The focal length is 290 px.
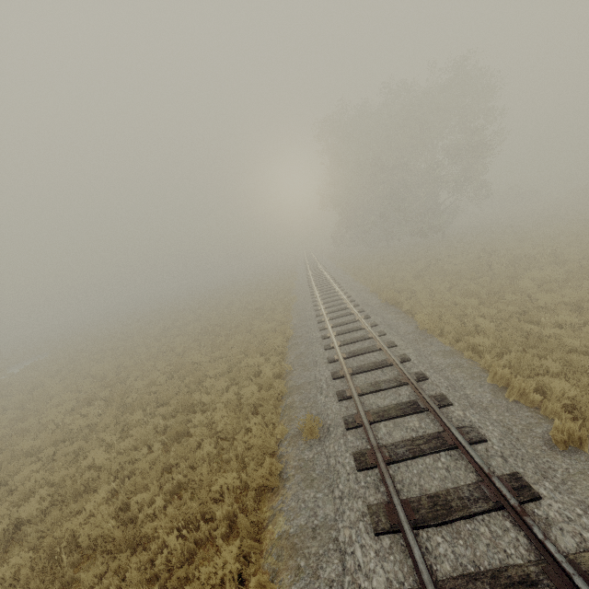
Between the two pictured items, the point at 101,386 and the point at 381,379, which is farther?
the point at 101,386

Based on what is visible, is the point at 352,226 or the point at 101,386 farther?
the point at 352,226

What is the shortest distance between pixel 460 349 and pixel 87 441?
45.6 feet

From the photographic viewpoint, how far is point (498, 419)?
6168 millimetres

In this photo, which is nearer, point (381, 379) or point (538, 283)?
point (381, 379)

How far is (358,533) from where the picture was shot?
4555mm

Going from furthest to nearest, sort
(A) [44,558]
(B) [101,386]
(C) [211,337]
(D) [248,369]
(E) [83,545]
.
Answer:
(C) [211,337] > (B) [101,386] > (D) [248,369] > (A) [44,558] > (E) [83,545]

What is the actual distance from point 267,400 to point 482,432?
19.9ft

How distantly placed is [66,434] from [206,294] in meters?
33.8

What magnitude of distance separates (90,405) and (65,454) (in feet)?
15.6

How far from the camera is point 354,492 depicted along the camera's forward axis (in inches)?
206

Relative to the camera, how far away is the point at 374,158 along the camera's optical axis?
3200 cm

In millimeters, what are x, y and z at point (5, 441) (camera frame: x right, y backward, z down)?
(-12131, -12383, 6172)

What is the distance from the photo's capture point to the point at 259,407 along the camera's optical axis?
934 centimetres

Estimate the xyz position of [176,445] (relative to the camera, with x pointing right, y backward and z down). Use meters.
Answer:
(-3.52, -8.77, 4.51)

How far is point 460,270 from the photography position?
65.5ft

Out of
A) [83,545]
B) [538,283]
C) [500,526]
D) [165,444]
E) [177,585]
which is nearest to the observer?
[500,526]

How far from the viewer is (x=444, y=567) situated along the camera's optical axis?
383 cm

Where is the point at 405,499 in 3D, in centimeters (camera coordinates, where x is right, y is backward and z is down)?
(181, -480, 334)
